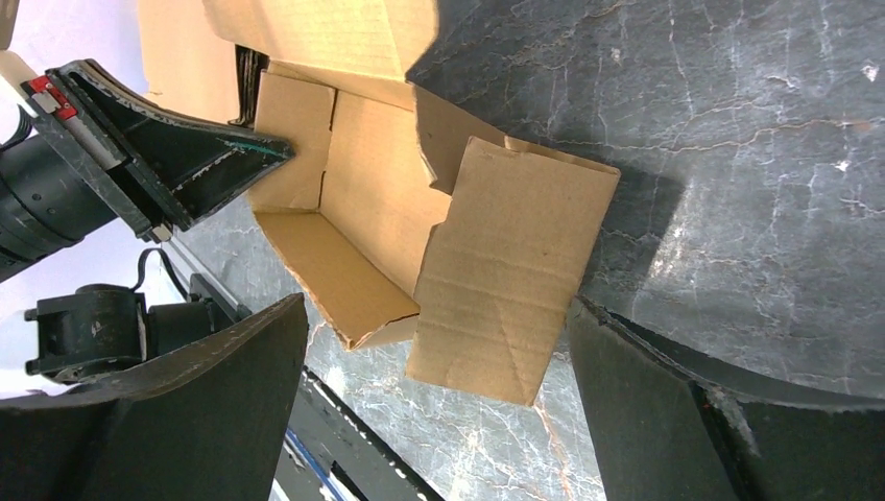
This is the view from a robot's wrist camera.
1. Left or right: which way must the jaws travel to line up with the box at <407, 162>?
left
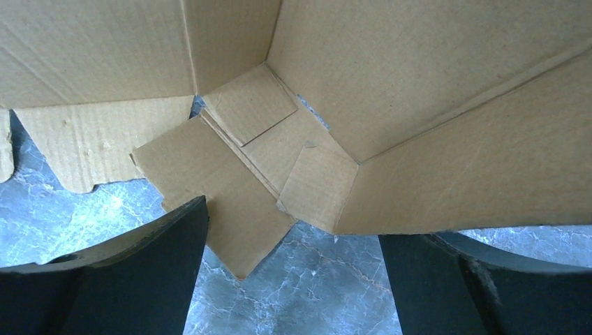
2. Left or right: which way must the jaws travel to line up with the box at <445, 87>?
right
